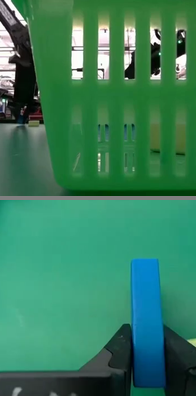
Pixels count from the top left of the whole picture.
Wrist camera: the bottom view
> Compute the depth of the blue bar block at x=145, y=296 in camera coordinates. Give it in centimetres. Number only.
8.4
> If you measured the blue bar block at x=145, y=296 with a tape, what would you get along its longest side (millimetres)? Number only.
58
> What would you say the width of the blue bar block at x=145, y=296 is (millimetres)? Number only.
14
